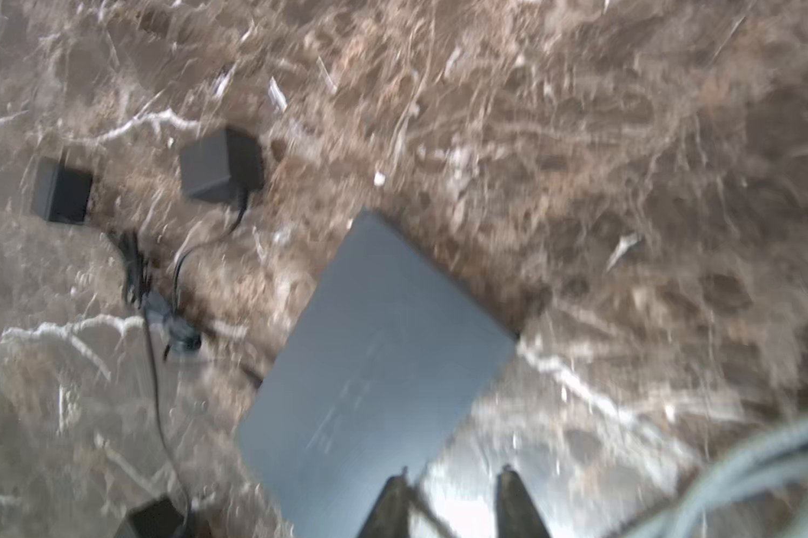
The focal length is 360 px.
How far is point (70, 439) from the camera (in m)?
0.346
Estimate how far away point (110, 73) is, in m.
0.330
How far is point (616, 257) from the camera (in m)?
0.162
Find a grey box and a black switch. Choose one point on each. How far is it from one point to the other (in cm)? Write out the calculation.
Grey box: at (394, 352), depth ≈ 17.7 cm
Black switch: at (221, 161), depth ≈ 22.8 cm
Offset across the image ≈ 15.6 cm
Depth offset = 22.8 − 17.7 = 5.1 cm
Straight-line distance = √(offset across the image² + depth offset²) = √(15.6² + 5.1²) = 16.4 cm
